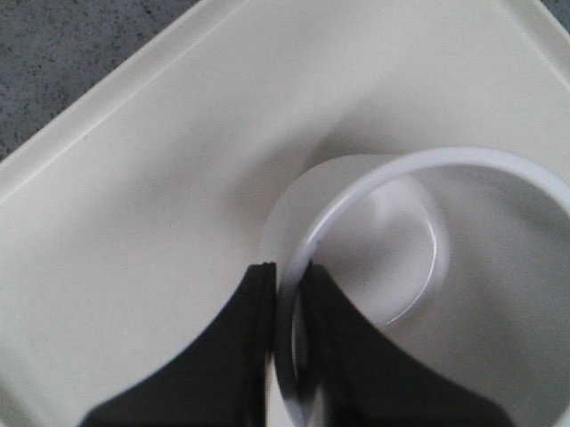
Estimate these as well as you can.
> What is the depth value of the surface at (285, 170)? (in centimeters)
20.7
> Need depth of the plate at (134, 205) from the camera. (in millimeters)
204
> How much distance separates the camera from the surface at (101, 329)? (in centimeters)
20.2
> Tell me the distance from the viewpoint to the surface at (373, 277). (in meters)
0.196
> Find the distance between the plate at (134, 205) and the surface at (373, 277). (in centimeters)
11.5
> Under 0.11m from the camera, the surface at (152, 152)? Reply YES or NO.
NO.
